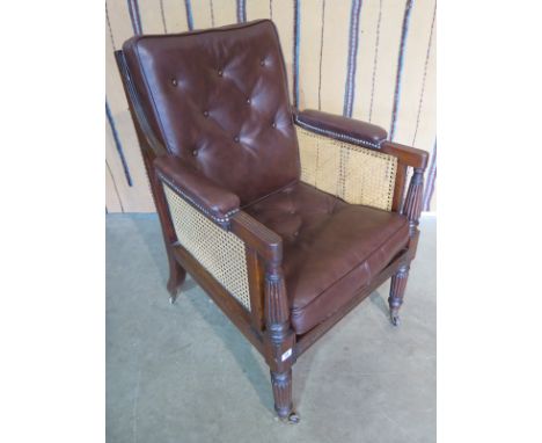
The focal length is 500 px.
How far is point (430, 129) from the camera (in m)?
2.322
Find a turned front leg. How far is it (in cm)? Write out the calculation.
Pixel: (279, 342)
Edges: (272, 262), (285, 420)
Apparent size = sqrt((285 - 272)**2 + (420 - 262)**2) = 159 px
Real size ~ 44.3 cm
Distance = focal length * real size / apparent size = 500 * 44.3 / 159 = 139.3 cm
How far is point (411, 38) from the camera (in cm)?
207.9
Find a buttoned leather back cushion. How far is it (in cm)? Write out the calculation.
Pixel: (220, 103)
Edges: (162, 36), (290, 182)
Apparent size = sqrt((290 - 162)**2 + (182 - 36)**2) = 194 px
Real size ~ 67.1 cm
Distance = focal length * real size / apparent size = 500 * 67.1 / 194 = 172.9 cm
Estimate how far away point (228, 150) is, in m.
1.745
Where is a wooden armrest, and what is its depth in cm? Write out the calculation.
Pixel: (359, 135)
Edges: (293, 111), (426, 160)
Apparent size = sqrt((426 - 293)**2 + (160 - 111)**2) = 142 px
Real size ~ 49.5 cm
Distance = focal length * real size / apparent size = 500 * 49.5 / 142 = 174.3 cm
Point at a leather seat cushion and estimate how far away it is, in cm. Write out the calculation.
Pixel: (328, 247)
Edges: (251, 204), (374, 275)
Apparent size = sqrt((374 - 251)**2 + (275 - 204)**2) = 142 px
Real size ~ 44.2 cm
Distance = focal length * real size / apparent size = 500 * 44.2 / 142 = 155.6 cm
